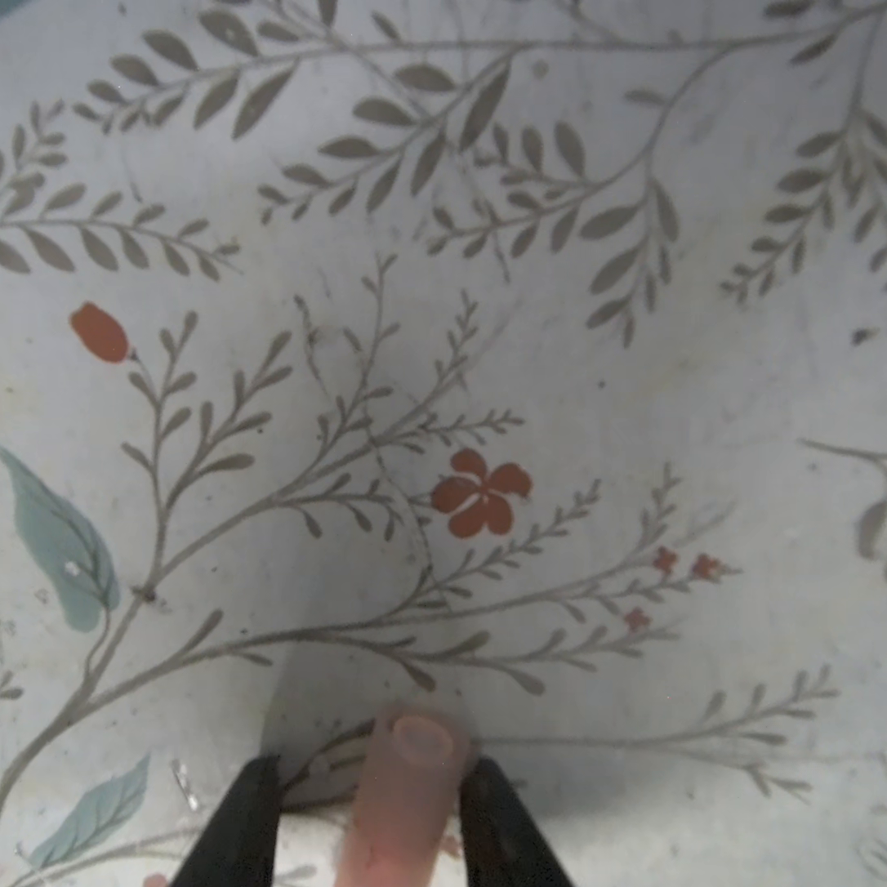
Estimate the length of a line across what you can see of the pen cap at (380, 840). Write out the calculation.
Physical size ≈ 1.6 cm
Opposite edges: (344, 830), (437, 856)
Size in pixels = √((437 − 344)² + (856 − 830)²) = 97 px
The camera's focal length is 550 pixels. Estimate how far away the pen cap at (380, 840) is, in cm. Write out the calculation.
Depth = focal length × physical size / size in pixels = 550 × 1.6 / 97 = 9.1 cm
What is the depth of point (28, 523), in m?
0.09
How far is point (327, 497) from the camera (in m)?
0.09
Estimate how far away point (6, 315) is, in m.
0.09
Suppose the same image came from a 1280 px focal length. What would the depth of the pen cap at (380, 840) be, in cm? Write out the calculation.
Depth = focal length × physical size / size in pixels = 1280 × 1.6 / 97 = 21.1 cm
